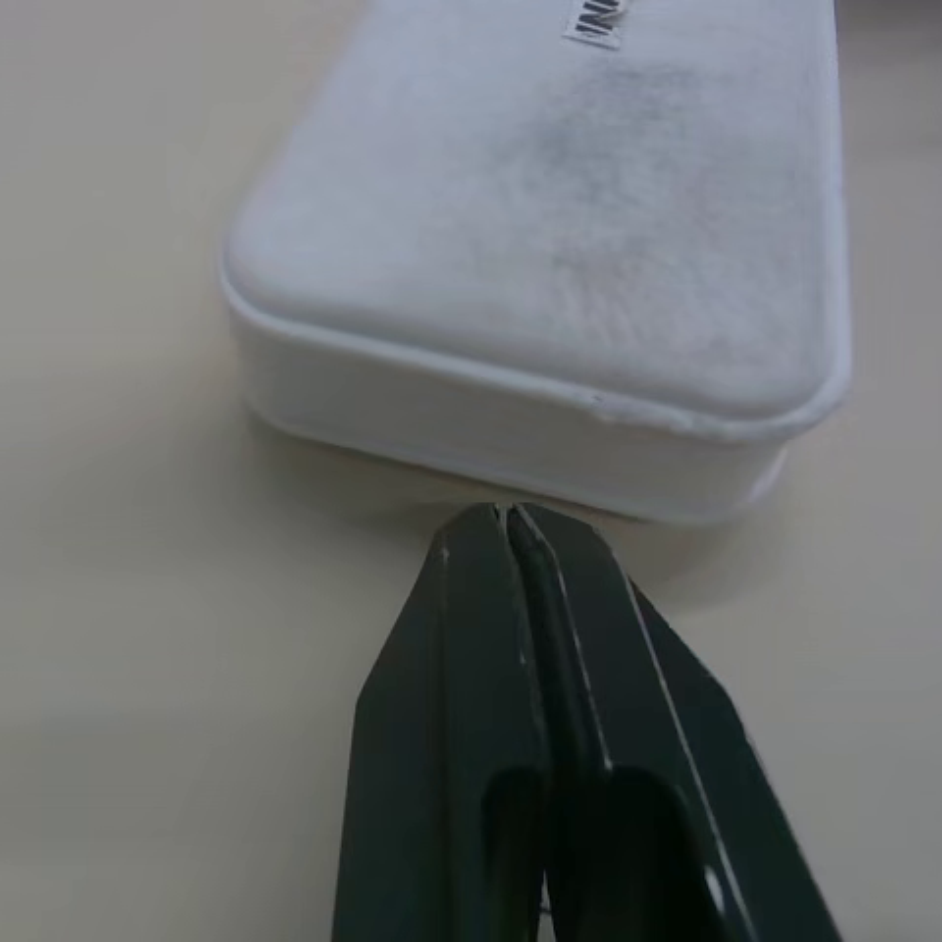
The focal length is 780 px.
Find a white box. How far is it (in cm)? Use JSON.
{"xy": [538, 260], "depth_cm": 8.9}
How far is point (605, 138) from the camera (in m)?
0.10
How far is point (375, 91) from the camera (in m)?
0.10
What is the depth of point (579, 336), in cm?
8.4
